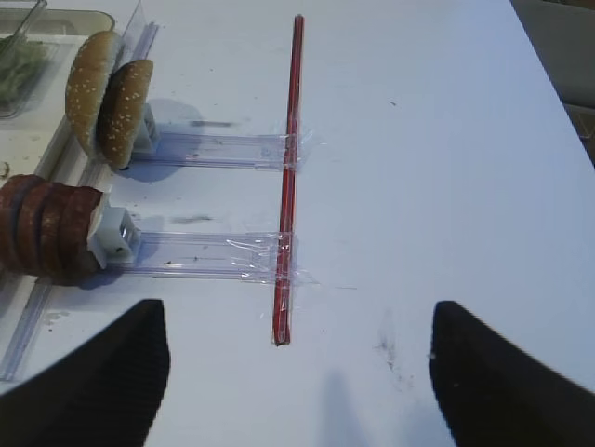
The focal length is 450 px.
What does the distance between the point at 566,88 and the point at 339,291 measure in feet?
2.80

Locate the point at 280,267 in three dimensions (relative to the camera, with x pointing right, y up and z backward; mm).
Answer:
(-15, -43, -332)

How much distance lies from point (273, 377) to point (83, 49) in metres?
0.26

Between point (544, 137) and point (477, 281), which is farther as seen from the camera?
point (544, 137)

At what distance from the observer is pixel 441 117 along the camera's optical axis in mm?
437

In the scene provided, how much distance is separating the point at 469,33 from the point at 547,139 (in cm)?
17.6

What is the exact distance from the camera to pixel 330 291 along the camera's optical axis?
321 millimetres

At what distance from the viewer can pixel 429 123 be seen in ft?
1.42

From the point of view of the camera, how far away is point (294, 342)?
0.30 metres

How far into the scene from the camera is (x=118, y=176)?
382 mm

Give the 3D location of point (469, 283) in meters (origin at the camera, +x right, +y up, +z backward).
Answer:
(0.121, -0.053, -0.327)

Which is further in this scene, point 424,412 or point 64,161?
point 64,161

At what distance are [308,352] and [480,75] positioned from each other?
1.145 ft

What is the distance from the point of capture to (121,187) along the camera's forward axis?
1.229ft

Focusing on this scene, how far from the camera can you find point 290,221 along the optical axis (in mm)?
358

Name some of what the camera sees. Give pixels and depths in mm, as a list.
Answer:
- thin red rod [290, 178]: 386 mm

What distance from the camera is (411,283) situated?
1.071 ft

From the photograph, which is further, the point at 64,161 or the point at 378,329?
the point at 64,161
